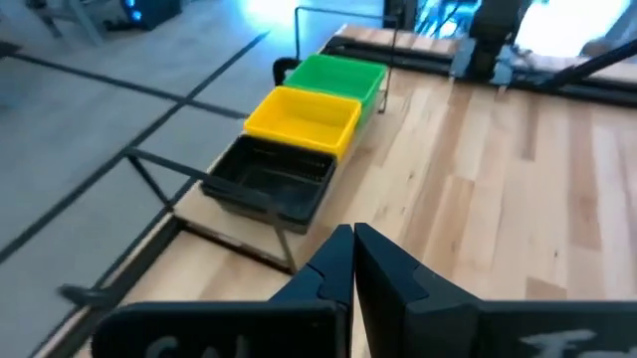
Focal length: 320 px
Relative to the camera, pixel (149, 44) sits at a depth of 294 centimeters.
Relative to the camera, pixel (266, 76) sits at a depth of 246 centimeters.
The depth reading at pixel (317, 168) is 47 centimeters.
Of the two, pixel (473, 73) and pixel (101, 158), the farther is pixel (101, 158).
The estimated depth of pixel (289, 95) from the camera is 55 centimeters.
